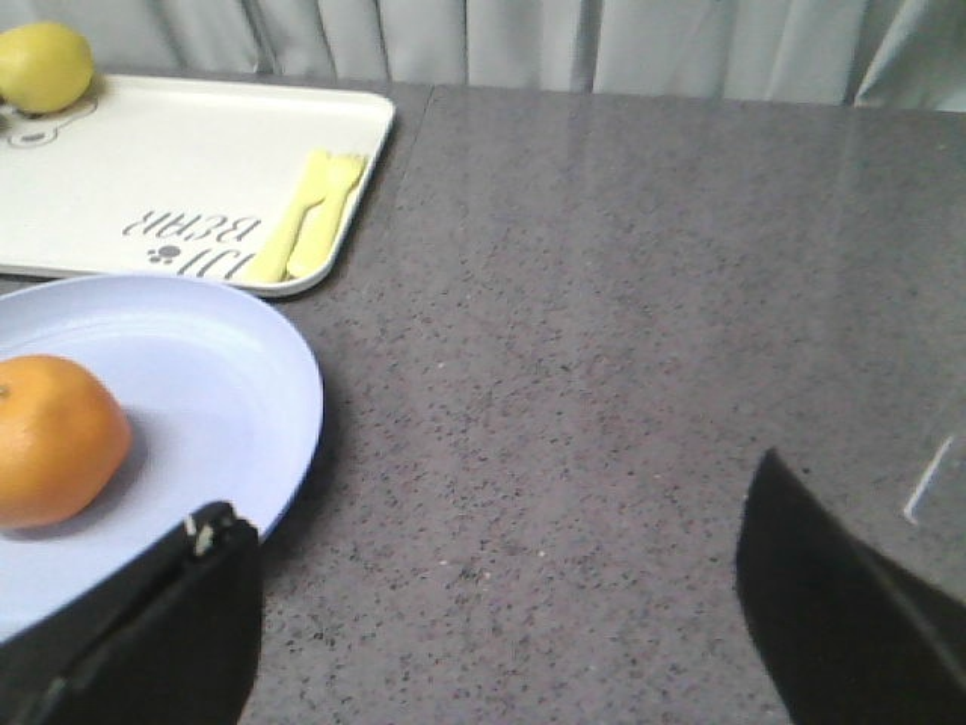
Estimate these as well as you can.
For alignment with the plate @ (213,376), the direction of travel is left.
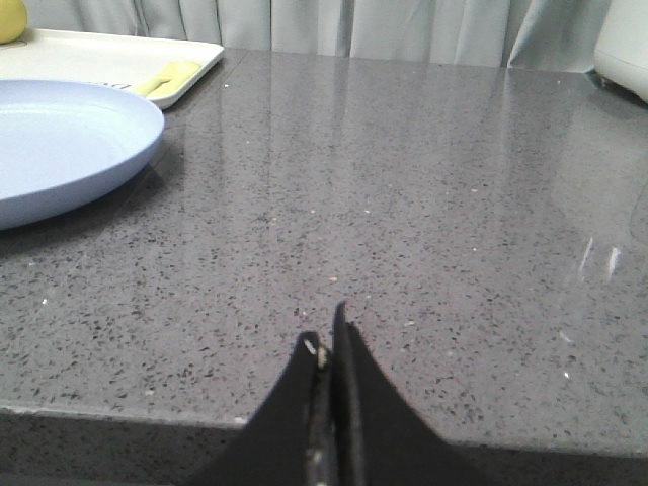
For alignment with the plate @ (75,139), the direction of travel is left.
